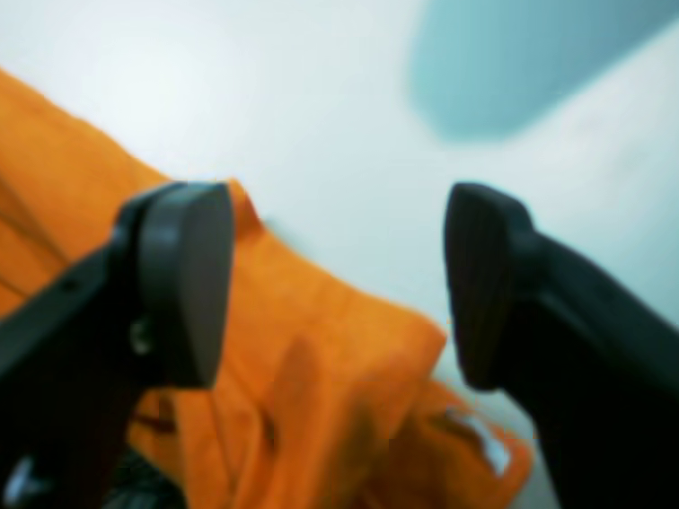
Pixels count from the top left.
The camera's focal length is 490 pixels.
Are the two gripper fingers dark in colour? Yes, they are
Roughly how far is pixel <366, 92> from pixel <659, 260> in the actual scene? Pixel <366, 92> and pixel <659, 260> are 6.3 inches apart.
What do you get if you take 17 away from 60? 43
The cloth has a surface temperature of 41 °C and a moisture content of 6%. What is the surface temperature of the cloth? 41 °C
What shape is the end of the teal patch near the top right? Rounded
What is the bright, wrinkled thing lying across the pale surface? A piece of orange fabric
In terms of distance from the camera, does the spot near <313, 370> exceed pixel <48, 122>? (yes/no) No
